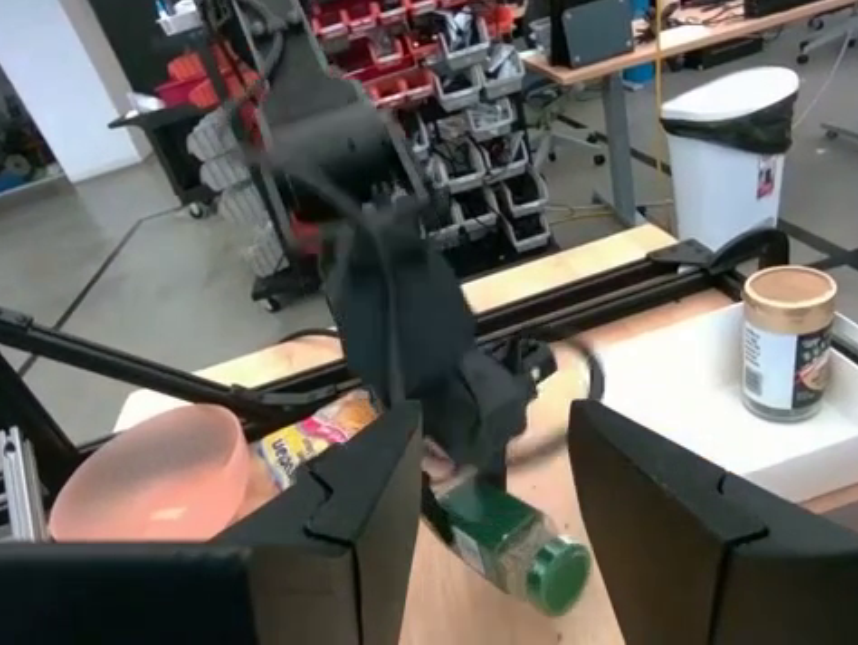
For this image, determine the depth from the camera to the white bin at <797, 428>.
455 mm
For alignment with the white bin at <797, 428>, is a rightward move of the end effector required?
yes
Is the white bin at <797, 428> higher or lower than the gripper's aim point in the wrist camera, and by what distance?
181 mm down
